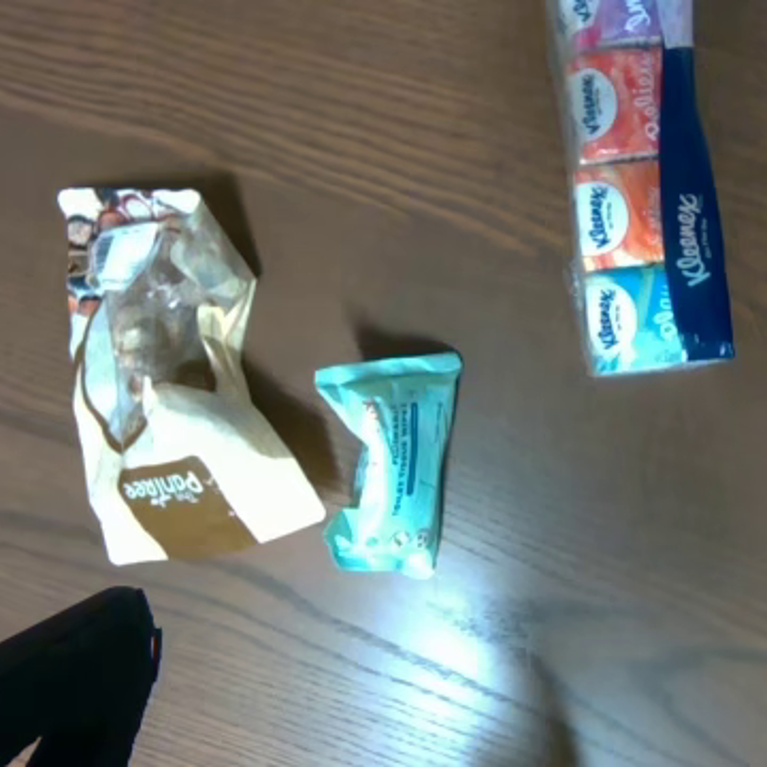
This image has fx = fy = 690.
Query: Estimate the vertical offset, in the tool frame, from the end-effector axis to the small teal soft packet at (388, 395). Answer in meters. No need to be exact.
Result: For the arm to point straight at the small teal soft packet at (388, 395), its up/down shift in the tool frame is 0.10 m down.
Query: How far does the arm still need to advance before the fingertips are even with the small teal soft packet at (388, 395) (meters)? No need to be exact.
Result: That'd be 0.26 m.
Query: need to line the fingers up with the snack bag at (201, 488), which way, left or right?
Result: That's left.
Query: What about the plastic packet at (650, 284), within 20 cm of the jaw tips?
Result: no
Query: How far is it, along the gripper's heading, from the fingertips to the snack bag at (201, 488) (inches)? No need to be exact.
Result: 10 in along the approach axis.
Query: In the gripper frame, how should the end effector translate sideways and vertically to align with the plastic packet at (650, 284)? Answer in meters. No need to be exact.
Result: The in-plane displacement from the gripper axis to the plastic packet at (650, 284) amounts to 0.08 m right and 0.04 m down.
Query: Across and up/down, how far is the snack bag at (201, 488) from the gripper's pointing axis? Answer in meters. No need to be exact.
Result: To center the snack bag at (201, 488) on the tool axis, the gripper moves 0.15 m left and 0.15 m down.
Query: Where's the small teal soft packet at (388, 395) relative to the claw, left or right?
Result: For the small teal soft packet at (388, 395), it's left.
